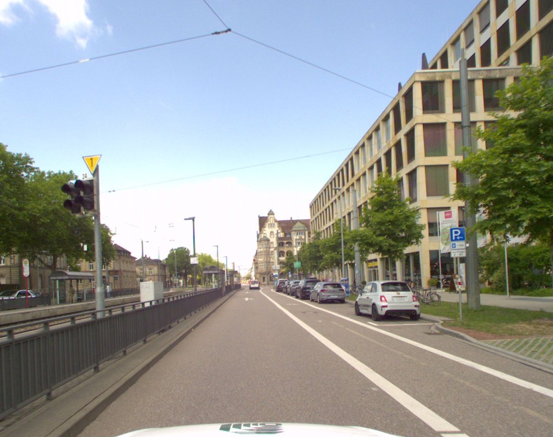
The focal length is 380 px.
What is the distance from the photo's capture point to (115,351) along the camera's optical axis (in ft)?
20.8

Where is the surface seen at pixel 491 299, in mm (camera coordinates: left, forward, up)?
(-11106, 20448, -4280)

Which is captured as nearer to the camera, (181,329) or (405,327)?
(181,329)

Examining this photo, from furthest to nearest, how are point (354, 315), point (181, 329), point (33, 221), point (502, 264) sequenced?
point (33, 221), point (502, 264), point (354, 315), point (181, 329)

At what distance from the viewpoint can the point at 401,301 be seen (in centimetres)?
1391

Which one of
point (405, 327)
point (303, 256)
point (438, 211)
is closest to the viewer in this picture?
point (405, 327)

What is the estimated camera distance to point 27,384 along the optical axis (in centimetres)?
368

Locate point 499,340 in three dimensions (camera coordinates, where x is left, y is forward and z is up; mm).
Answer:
(-5235, 9143, -2872)

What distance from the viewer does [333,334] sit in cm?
1052

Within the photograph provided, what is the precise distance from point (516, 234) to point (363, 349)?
20.3 feet

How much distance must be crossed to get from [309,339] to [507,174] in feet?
24.4

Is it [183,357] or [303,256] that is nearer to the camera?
[183,357]

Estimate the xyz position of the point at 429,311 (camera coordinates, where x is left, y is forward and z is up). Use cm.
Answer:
(-659, 1672, -404)

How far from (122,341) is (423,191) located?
32790 mm

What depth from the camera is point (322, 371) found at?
618 centimetres

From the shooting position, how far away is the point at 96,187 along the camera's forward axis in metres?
6.62

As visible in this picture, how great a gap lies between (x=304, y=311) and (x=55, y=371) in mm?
15164

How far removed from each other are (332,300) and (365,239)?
4.38m

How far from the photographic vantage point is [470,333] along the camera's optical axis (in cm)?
1016

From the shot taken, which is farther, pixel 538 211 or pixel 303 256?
pixel 303 256

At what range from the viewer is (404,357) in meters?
7.38

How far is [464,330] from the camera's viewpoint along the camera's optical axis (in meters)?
10.8

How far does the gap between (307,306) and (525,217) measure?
1333 cm
